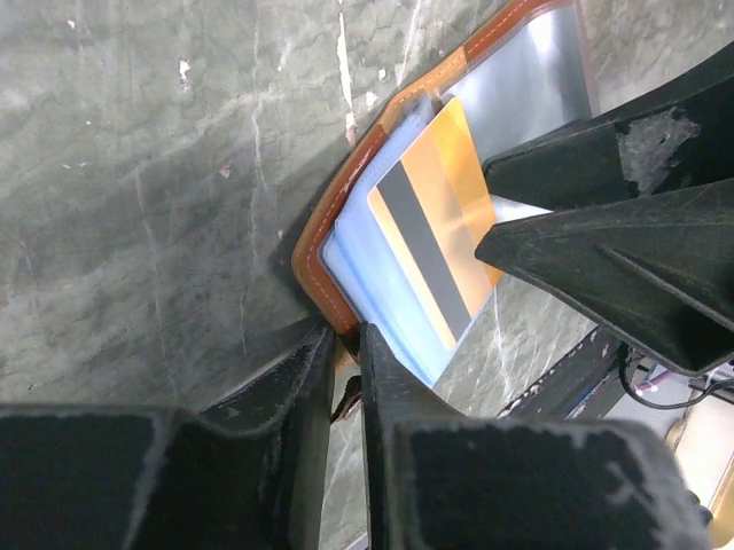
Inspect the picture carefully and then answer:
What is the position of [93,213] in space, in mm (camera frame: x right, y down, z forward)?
(-63, -15, 103)

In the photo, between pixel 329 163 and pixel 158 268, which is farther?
pixel 329 163

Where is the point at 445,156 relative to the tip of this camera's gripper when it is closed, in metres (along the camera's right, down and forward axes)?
(0.026, -0.061, 0.006)

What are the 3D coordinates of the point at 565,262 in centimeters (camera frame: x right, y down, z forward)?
(6.3, -0.5, 14.1)

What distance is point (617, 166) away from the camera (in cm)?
16.5

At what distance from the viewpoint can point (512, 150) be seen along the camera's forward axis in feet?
0.579

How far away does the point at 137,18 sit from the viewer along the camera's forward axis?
0.319 feet

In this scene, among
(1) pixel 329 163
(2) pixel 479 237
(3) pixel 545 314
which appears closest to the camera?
(1) pixel 329 163

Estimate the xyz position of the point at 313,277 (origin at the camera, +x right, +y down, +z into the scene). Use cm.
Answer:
(-1.6, 0.0, 13.6)

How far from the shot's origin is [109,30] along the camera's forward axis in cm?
9.5

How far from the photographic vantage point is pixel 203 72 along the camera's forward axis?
0.109 metres

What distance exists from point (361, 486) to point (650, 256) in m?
0.153

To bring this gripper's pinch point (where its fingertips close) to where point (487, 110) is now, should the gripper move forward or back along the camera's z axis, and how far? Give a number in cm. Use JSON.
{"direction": "forward", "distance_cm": 3.0}

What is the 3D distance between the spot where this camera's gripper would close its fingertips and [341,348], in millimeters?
17

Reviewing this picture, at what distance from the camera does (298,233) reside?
0.465 ft

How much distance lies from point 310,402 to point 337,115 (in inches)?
3.50

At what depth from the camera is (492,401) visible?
26.8cm

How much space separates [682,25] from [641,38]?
0.060 metres

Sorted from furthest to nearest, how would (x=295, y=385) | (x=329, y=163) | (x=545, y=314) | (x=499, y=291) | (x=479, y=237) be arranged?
(x=545, y=314) > (x=499, y=291) > (x=479, y=237) > (x=329, y=163) > (x=295, y=385)

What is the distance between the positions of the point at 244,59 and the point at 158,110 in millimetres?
26

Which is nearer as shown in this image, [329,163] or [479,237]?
[329,163]

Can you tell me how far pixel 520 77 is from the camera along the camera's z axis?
7.33 inches

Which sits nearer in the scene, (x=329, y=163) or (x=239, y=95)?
(x=239, y=95)

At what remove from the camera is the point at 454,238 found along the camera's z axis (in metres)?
0.170

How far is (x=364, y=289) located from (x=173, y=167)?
6.5 centimetres

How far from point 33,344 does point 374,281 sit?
0.092 metres

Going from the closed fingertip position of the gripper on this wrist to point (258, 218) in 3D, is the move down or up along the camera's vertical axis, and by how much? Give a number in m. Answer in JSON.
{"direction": "up", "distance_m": 0.036}
